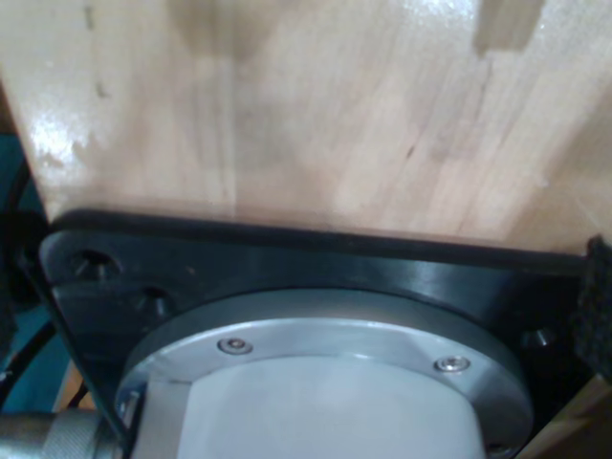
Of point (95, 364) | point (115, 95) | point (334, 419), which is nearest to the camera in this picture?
point (115, 95)

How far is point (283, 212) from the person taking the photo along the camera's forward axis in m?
0.124

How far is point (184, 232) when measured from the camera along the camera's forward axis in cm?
12.4

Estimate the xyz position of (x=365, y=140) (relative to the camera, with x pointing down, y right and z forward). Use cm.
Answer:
(-1.7, 1.2, 10.8)

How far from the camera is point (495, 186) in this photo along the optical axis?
11.6 cm

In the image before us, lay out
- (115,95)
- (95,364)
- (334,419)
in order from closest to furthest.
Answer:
1. (115,95)
2. (334,419)
3. (95,364)

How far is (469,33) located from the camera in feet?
0.303

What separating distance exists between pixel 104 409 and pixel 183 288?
48mm

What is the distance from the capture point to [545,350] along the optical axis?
15.1 cm

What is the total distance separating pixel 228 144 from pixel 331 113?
0.021m

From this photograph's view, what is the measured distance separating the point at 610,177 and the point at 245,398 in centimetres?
9.0

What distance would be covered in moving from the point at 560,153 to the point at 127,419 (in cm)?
11.7

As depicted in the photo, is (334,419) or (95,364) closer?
(334,419)

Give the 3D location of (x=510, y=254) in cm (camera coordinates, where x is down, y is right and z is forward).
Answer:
(0.5, 4.6, 13.0)

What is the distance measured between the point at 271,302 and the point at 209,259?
0.017 metres

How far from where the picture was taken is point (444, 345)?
139 millimetres

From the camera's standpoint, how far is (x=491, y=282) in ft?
0.431

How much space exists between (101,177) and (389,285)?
6.6cm

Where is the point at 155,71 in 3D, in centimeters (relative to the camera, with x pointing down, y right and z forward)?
(-2.7, -2.5, 9.9)

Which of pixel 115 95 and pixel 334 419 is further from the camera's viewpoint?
pixel 334 419

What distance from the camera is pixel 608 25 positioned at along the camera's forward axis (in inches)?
3.57

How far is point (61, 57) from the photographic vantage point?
0.098 metres

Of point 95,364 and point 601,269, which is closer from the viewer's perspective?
point 601,269
